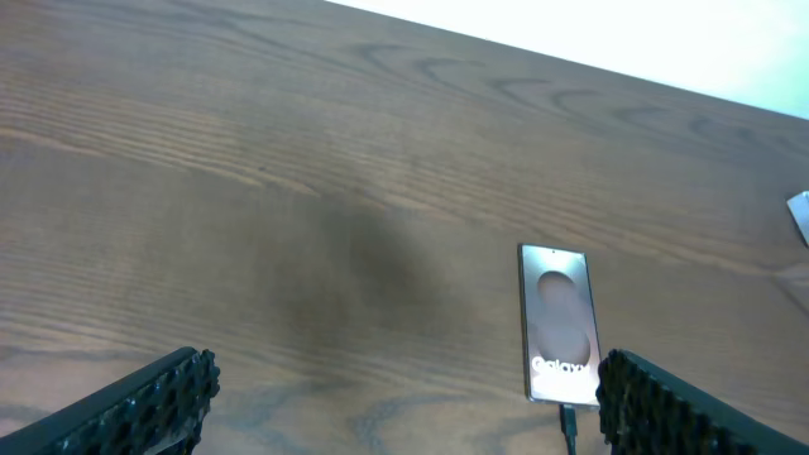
Question: do i go right to grab the phone?
Answer: Yes.

Question: fingertips to the phone, forward component along the gripper's pointing direction only?
Answer: 246 millimetres.

